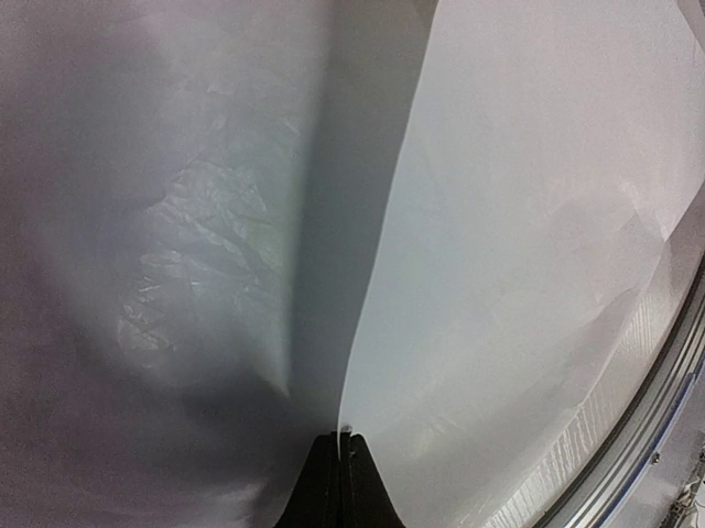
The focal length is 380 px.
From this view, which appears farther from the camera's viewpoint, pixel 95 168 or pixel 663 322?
pixel 663 322

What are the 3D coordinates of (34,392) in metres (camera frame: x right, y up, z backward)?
(-0.074, -0.032, -0.065)

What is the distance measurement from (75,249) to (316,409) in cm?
7.1

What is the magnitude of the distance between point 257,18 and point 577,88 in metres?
0.13

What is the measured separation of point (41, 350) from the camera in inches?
2.55

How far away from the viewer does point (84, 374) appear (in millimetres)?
69

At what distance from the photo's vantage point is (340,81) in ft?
0.28

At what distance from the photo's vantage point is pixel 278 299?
8.6cm

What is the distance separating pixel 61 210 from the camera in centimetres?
6.4

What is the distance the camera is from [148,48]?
0.07 meters

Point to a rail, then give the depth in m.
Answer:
(650, 407), 0.180 m

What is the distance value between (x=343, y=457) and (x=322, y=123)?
3.15 inches

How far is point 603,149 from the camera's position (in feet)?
0.44

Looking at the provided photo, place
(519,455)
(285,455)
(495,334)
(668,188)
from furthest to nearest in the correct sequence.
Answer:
(668,188), (519,455), (495,334), (285,455)

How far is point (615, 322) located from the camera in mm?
154

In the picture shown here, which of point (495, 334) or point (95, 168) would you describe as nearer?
point (95, 168)

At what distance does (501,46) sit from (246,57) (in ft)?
0.28

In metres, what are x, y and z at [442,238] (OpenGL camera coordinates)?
(0.028, 0.005, -0.102)
